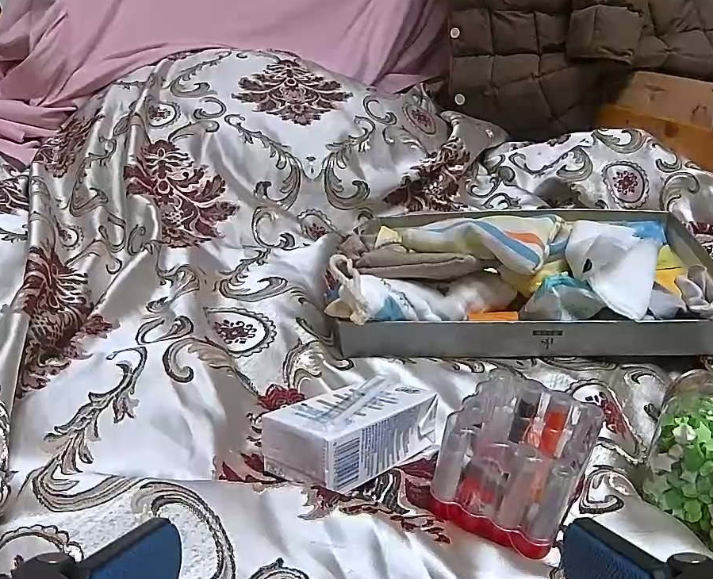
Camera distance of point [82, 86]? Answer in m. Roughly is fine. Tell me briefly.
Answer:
From the lens, point [82, 86] is about 0.90 m away.
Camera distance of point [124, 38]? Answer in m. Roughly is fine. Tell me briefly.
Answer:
From the lens, point [124, 38] is about 1.00 m away.
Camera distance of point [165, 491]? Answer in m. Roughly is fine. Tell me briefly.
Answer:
From the lens, point [165, 491] is about 0.26 m away.
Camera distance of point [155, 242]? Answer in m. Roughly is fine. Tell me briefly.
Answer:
From the lens, point [155, 242] is about 0.56 m away.
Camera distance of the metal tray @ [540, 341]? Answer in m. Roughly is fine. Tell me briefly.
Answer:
From the lens, the metal tray @ [540, 341] is about 0.46 m away.
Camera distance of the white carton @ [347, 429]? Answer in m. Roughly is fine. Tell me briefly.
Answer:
From the lens, the white carton @ [347, 429] is about 0.32 m away.
